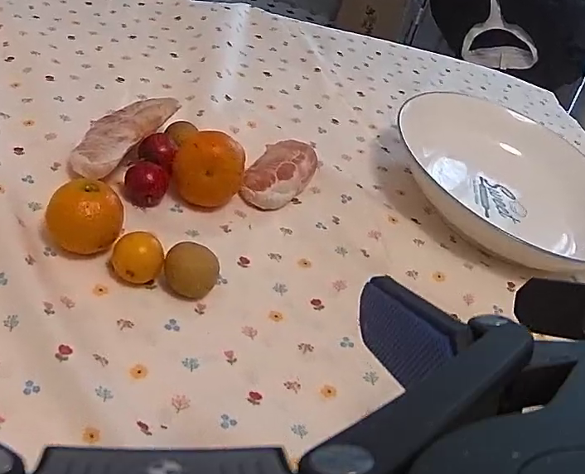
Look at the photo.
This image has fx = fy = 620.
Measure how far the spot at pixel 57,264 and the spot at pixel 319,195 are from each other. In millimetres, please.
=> 183 mm
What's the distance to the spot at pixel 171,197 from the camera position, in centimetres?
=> 35.8 cm
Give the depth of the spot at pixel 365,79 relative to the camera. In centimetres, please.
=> 57.7 cm
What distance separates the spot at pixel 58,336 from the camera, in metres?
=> 0.253 m
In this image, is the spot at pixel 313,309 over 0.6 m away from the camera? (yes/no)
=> no
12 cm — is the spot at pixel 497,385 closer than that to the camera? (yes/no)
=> yes
